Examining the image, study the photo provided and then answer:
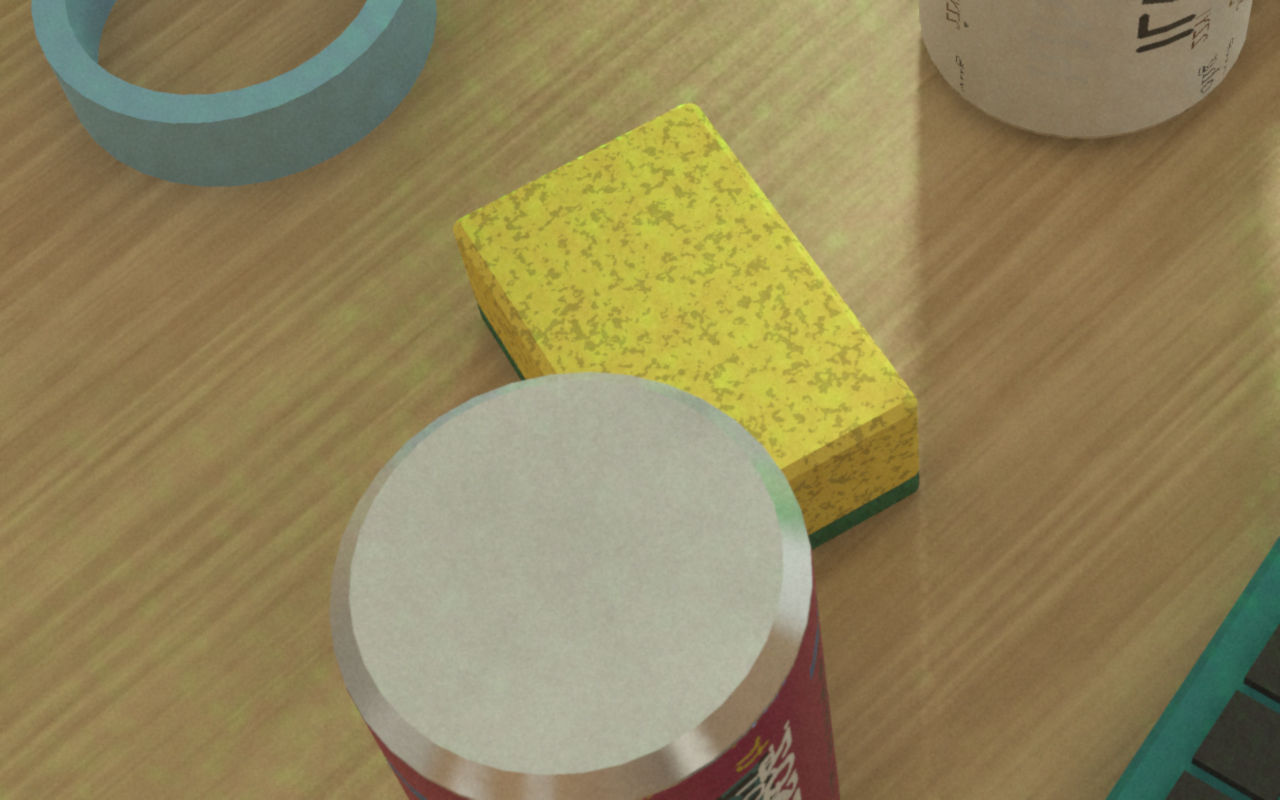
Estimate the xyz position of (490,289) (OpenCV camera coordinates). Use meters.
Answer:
(-0.031, -0.023, 0.461)

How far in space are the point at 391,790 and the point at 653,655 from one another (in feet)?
0.426

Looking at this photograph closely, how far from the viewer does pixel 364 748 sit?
1.473ft

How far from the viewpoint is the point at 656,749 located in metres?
0.323

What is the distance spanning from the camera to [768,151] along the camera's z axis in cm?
51.3

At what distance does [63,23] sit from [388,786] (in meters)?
0.201

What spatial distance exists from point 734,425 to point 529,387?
0.108 ft

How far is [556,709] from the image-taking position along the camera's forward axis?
0.328 meters

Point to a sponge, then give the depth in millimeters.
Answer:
(697, 309), 451 millimeters

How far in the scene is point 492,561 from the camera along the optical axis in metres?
0.342

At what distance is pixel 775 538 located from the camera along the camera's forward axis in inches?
13.32

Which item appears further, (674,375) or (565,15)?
(565,15)

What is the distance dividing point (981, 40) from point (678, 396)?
16.5 cm

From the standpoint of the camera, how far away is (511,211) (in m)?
0.468

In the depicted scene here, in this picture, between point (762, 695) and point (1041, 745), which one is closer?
point (762, 695)

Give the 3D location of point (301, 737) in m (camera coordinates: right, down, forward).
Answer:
(-0.068, 0.067, 0.452)

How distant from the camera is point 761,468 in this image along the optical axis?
346 mm

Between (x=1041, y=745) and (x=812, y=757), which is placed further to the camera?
(x=1041, y=745)
